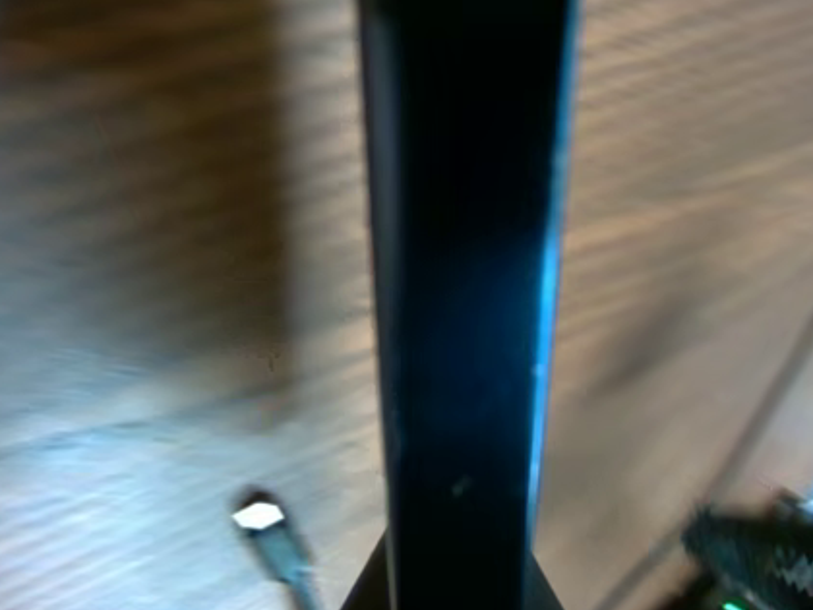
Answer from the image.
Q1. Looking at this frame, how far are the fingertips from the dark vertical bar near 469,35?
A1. 0.076 m.

